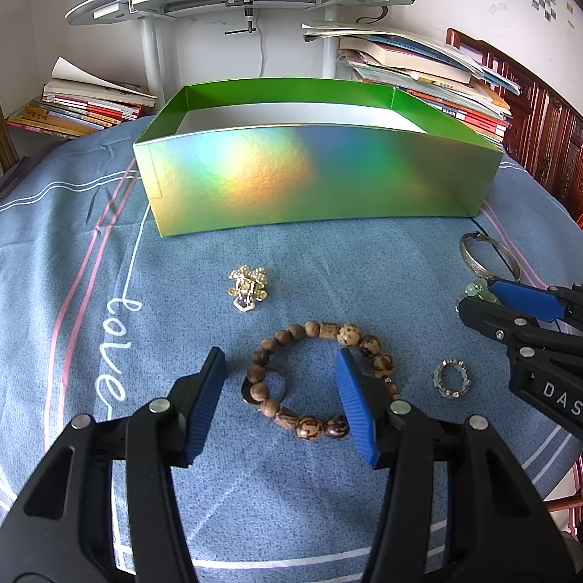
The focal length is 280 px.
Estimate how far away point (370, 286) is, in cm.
15.7
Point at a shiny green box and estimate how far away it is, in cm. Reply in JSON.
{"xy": [242, 152], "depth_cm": 14.1}
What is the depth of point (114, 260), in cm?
17.0
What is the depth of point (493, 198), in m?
0.226
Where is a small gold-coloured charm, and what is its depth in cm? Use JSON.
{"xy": [250, 288], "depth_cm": 14.1}
